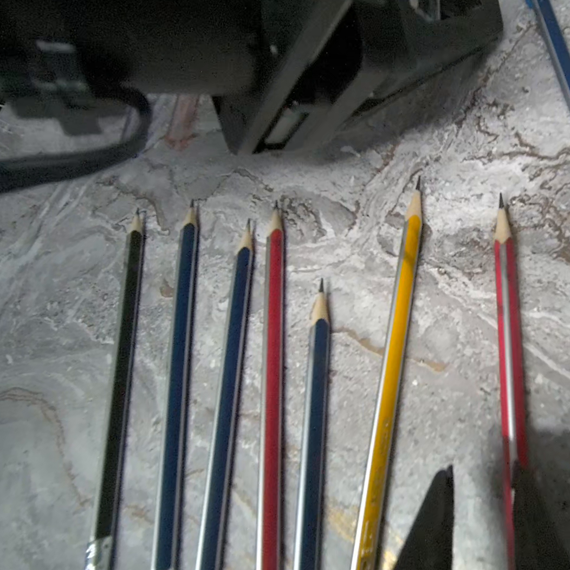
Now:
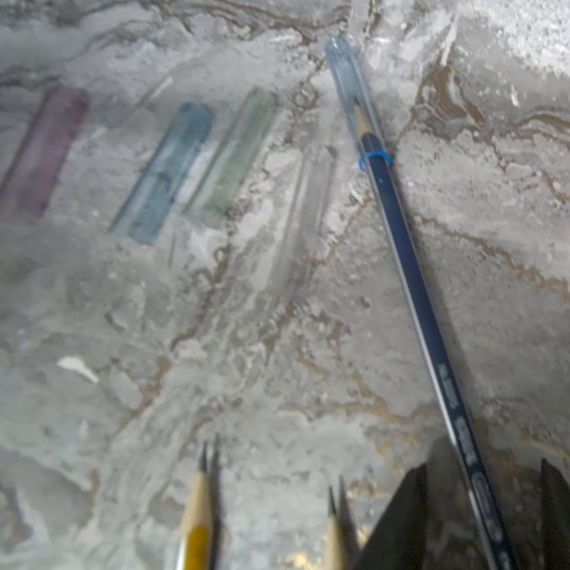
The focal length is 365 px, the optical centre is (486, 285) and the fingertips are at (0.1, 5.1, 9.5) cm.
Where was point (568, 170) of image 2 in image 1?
out of view
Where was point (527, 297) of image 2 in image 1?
out of view
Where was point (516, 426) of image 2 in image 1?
out of view
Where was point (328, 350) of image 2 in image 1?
[498, 122]
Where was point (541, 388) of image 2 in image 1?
out of view
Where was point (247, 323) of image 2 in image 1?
[445, 114]
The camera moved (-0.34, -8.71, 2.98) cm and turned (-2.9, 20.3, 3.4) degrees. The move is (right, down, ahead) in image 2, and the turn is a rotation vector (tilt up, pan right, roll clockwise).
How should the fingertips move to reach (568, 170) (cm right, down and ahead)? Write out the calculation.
Match in image 1: out of view, so can't triangulate
Estimated depth ≈ 12.1 cm
Right of the camera ≈ 2.7 cm
Down from the camera ≈ -3.6 cm
From the fingertips = (right, down, depth) - fingertips = (2.7, -3.6, 12.1) - (0.1, 5.1, 9.5) = (2.6, -8.7, 2.6) cm
Between the fingers? no
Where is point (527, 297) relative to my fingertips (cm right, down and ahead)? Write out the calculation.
Match in image 1: out of view, so can't triangulate
Estimated depth ≈ 11.1 cm
Right of the camera = (x - centre x) * depth / focal length = (527 - 486) * 11.1 / 365 = 1.2 cm
Down from the camera = (y - centre y) * depth / focal length = (297 - 285) * 11.1 / 365 = 0.4 cm
From the fingertips = (right, down, depth) - fingertips = (1.2, 0.4, 11.1) - (0.1, 5.1, 9.5) = (1.1, -4.7, 1.6) cm
Between the fingers? no
